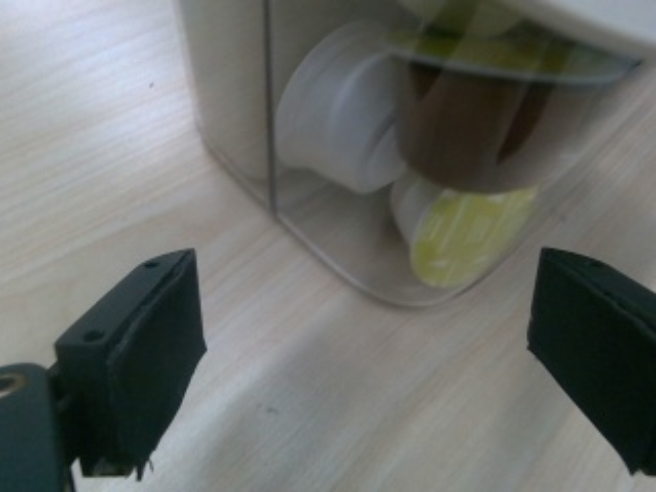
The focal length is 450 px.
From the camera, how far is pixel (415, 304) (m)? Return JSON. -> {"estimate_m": 0.161}
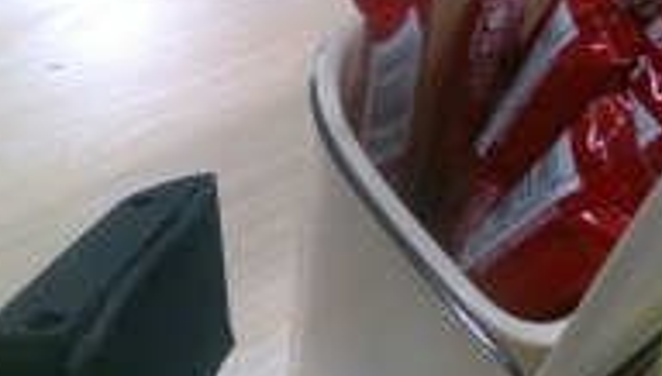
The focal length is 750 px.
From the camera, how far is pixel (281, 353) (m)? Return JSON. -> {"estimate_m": 0.246}
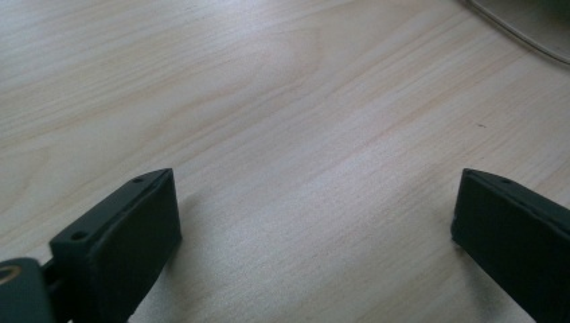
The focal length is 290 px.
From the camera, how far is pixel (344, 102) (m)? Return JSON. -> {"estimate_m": 0.122}
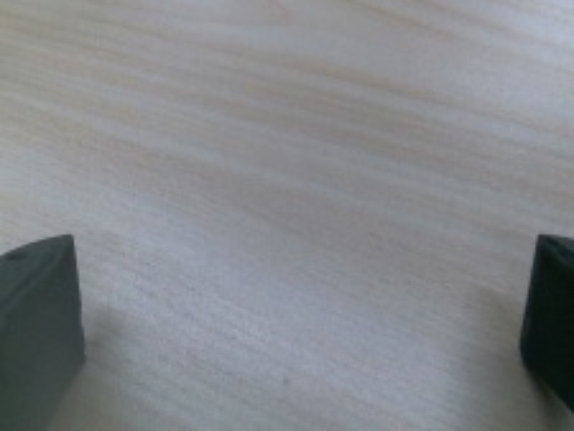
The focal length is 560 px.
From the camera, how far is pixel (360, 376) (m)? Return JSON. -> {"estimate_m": 0.108}
